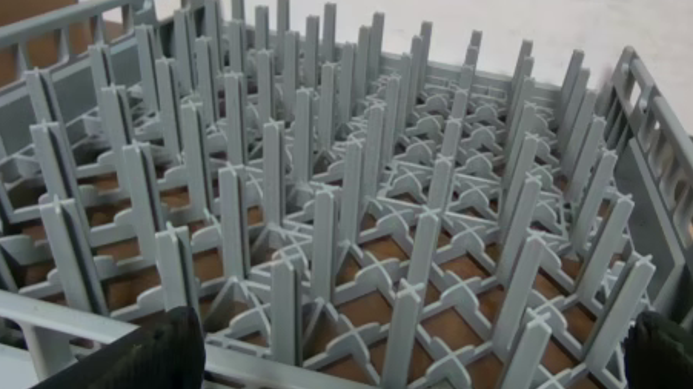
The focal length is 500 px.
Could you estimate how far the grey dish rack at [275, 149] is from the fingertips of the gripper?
242mm
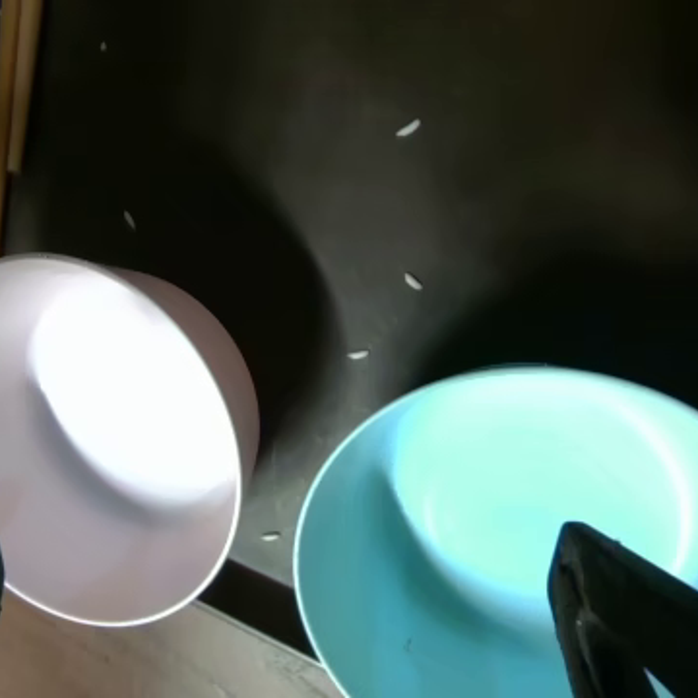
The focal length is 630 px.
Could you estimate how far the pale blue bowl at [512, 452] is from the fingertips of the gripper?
119mm
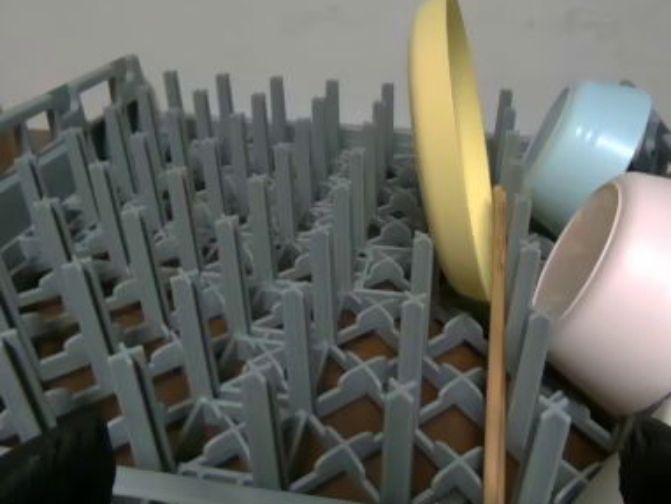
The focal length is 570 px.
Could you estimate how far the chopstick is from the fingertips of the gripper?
197mm
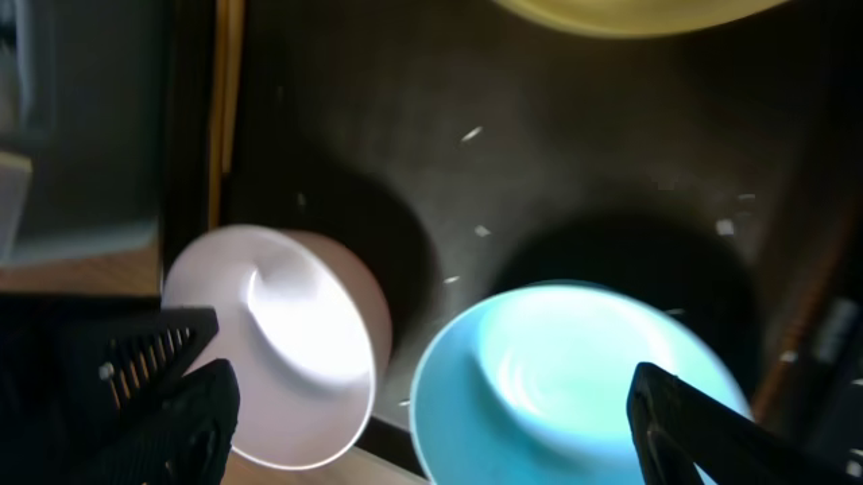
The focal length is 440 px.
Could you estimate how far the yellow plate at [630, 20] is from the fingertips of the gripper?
155mm
